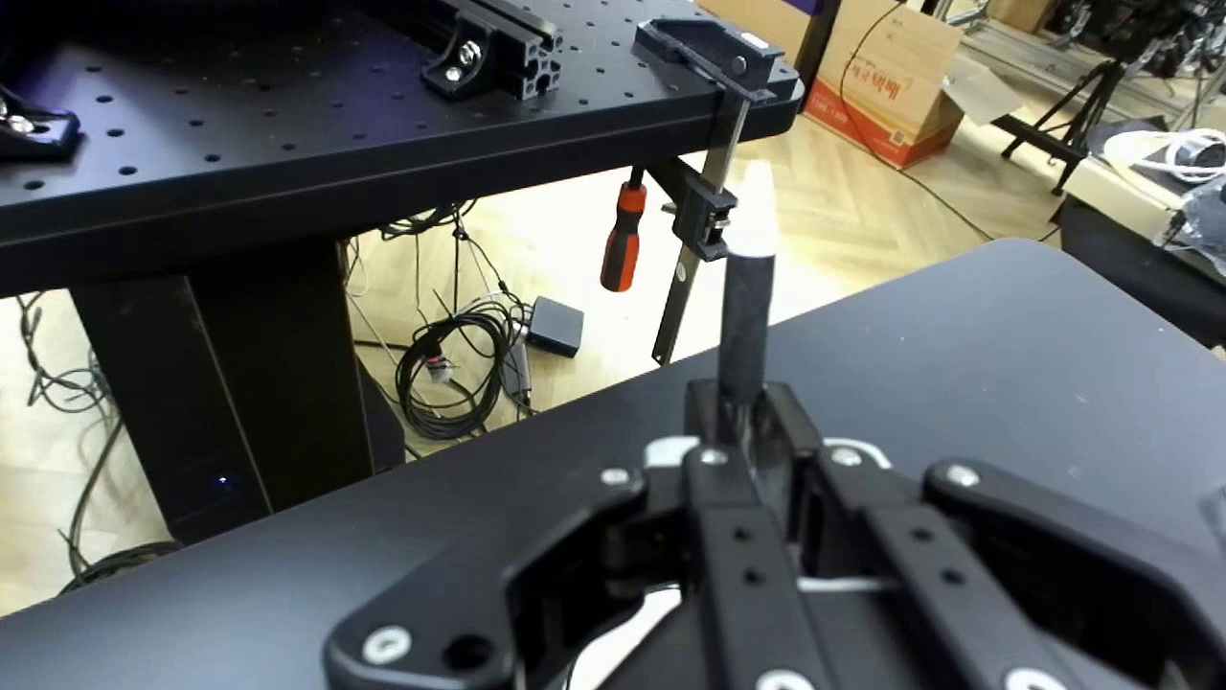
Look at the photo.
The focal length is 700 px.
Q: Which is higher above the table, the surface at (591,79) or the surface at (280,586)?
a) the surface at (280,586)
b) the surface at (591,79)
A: b)
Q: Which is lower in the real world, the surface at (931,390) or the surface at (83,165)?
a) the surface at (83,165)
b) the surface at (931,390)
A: b)
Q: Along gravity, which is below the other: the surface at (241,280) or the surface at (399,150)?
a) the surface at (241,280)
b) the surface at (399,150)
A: a)
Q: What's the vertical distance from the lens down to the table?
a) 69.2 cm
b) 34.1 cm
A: b)
